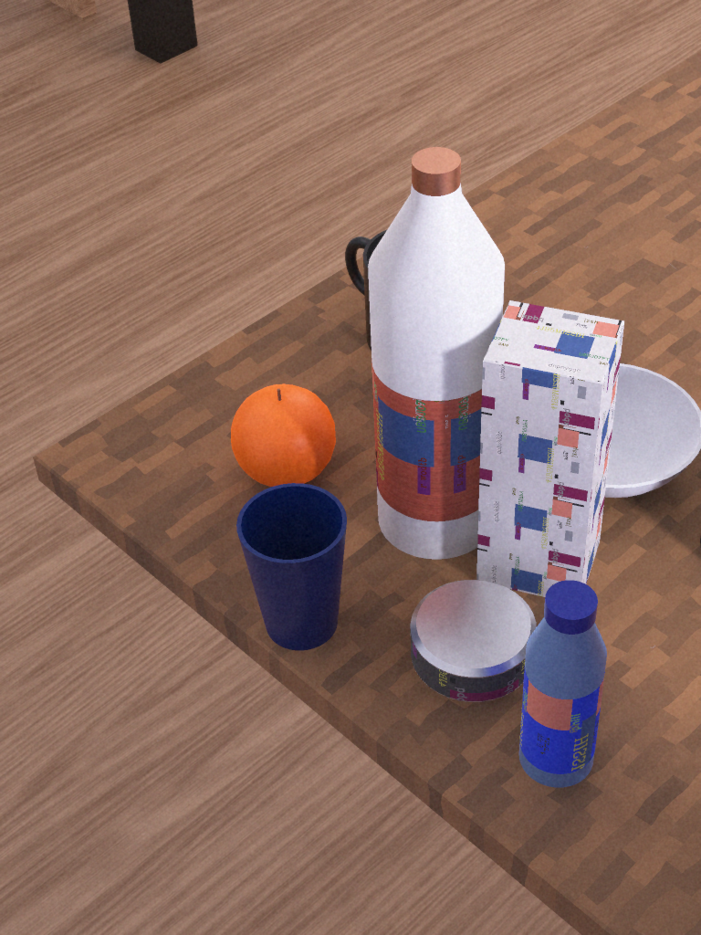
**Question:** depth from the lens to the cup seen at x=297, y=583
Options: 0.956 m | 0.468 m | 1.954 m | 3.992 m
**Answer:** 0.956 m

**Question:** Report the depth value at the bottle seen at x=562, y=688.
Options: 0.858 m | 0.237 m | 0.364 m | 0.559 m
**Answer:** 0.858 m

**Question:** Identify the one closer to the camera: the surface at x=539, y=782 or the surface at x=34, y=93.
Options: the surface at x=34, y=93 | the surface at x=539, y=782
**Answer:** the surface at x=539, y=782

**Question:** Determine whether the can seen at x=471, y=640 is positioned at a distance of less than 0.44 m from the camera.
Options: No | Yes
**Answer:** No

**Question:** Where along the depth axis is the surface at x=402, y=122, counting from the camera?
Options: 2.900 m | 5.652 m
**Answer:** 2.900 m

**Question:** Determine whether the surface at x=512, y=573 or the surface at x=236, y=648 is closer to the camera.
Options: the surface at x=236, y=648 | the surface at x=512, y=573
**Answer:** the surface at x=512, y=573

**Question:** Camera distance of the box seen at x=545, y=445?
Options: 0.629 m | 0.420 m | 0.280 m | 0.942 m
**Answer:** 0.942 m

